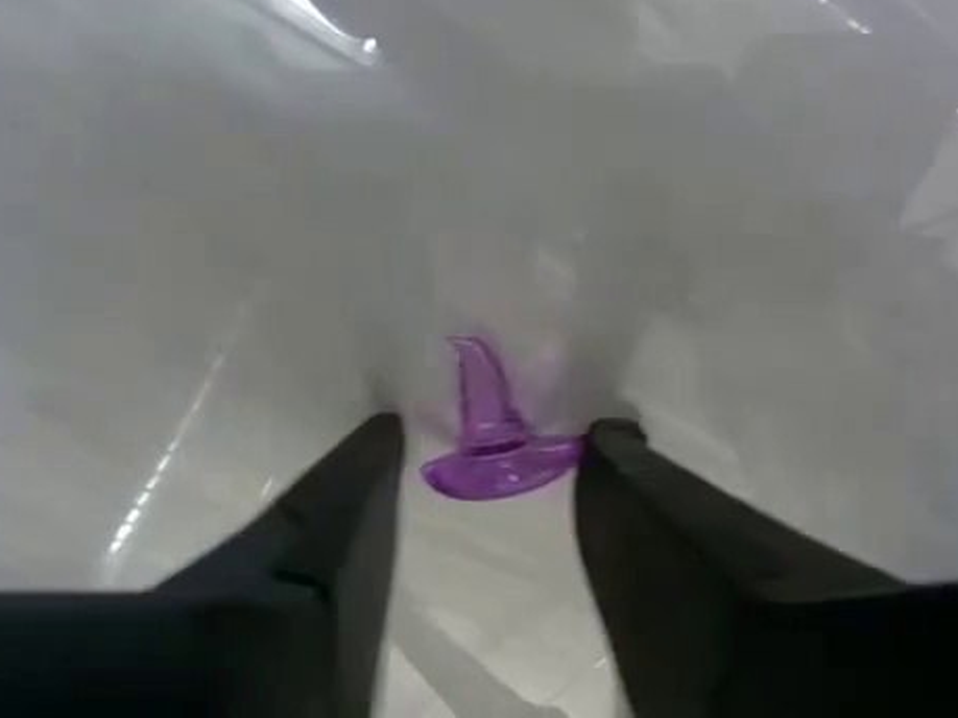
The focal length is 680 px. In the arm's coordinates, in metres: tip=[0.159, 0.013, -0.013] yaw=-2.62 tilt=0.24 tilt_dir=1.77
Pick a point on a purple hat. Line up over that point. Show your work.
Purple hat: at (487, 431)
Where the gripper would land: (501, 453)
Error right in the picture ≈ -0.002 m
Error up in the picture ≈ 0.008 m
Picture right, in the arm's axes = (cos(yaw), sin(yaw)) = (cos(-2.62), sin(-2.62)) = (-0.867, -0.498)
Picture up, in the arm's axes = (-sin(yaw), cos(yaw)) = (0.498, -0.867)
Move = error right · picture right + error up · picture up = -0.002 · (-0.867, -0.498) + 0.008 · (0.498, -0.867) = (0.006, -0.006) m
Goal = tip + move = (0.159, 0.013) + (0.006, -0.006) = (0.165, 0.007) m
Distance to move = √(0.006² + (-0.006)²) = 0.008 m
Already lined up (within 0.02 m)? 0.008 < 0.02, so yes
